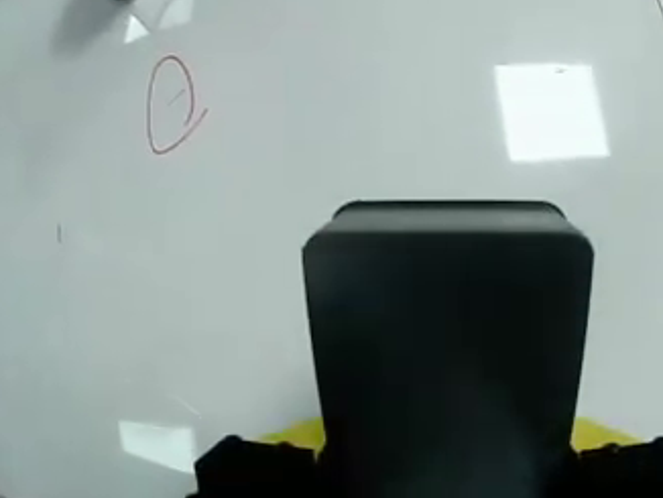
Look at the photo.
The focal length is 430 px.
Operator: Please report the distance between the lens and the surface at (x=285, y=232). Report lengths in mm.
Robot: 230 mm
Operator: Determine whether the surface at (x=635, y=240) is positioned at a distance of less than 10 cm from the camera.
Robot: No
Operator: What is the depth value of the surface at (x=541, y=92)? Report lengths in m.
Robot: 0.208 m
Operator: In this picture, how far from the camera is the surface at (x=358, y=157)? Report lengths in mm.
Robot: 226 mm
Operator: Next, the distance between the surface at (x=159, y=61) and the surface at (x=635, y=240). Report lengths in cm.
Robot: 32.2 cm
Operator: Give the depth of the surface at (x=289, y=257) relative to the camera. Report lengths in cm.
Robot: 22.9 cm
